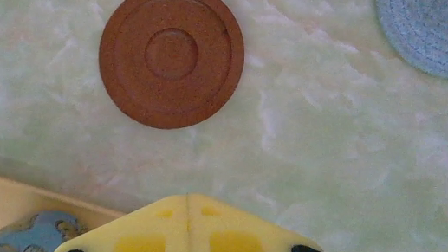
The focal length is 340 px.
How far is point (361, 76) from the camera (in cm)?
24.2
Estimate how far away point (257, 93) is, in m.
0.250
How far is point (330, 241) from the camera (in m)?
0.235
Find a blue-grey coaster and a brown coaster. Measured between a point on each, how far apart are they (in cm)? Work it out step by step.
Blue-grey coaster: pixel (425, 13), depth: about 23.5 cm
Brown coaster: pixel (172, 54), depth: about 25.4 cm
Difference in the image plane: about 18.1 cm
Depth difference = 25.4 - 23.5 = 1.9 cm
Distance = sqrt(difference in the image plane^2 + depth difference^2) = sqrt(18.1^2 + 1.9^2) = 18.2 cm
